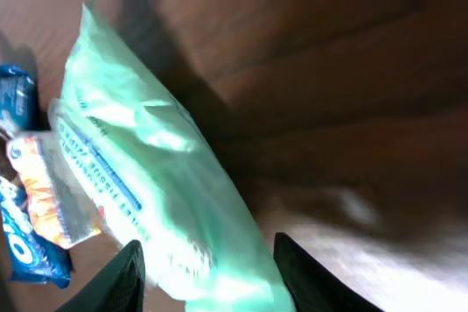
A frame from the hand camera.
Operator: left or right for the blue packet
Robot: left
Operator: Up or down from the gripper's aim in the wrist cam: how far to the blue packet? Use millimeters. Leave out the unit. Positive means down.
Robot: -36
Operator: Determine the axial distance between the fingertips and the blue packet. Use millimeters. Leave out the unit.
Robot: 116
